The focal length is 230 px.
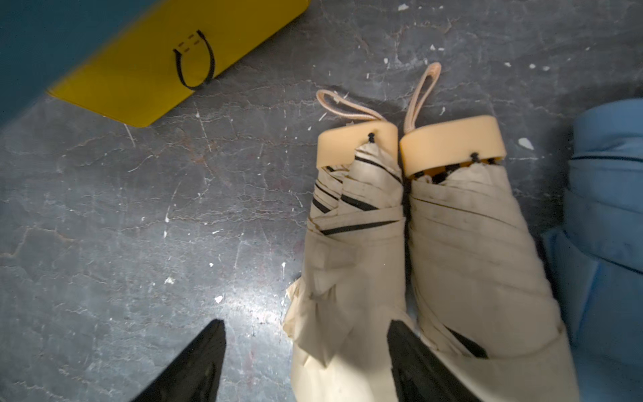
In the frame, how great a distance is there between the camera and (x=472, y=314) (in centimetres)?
11.0

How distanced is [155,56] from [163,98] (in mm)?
37

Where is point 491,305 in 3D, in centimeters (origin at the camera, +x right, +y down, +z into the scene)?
(8.8, 4.6, 10.8)

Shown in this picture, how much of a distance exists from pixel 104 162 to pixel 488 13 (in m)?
0.351

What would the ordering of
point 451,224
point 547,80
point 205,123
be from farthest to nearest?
point 205,123 > point 547,80 > point 451,224

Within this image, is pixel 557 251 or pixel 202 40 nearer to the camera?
pixel 557 251

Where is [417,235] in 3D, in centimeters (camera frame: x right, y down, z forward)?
(6.2, 1.8, 13.0)

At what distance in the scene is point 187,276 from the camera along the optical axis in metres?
0.199

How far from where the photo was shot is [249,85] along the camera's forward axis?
0.195 meters

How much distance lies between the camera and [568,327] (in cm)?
11.8

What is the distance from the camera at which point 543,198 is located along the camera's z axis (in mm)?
140

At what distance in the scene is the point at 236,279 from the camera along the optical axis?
187 mm

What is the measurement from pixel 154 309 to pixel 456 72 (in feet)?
0.996

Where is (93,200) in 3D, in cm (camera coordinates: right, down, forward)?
(-22.3, -0.1, 23.3)

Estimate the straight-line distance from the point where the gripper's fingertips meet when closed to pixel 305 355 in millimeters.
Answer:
36

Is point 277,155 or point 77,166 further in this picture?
point 77,166

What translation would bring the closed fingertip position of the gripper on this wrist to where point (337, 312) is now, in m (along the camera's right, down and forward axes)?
(0.014, 0.003, 0.022)

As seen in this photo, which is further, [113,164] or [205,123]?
[113,164]

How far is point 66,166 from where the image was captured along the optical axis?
0.246 meters

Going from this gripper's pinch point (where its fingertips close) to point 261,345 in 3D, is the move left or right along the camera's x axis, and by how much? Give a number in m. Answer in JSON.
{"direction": "left", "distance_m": 0.039}

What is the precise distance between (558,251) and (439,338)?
0.082 meters

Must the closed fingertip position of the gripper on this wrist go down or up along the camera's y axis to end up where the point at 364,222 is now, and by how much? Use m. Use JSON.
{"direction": "up", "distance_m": 0.040}

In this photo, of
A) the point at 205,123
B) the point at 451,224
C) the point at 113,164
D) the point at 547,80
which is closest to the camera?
the point at 451,224

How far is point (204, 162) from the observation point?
20.1 cm

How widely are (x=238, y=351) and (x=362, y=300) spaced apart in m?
0.126

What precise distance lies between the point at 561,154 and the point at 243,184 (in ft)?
0.714

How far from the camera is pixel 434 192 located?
124 mm
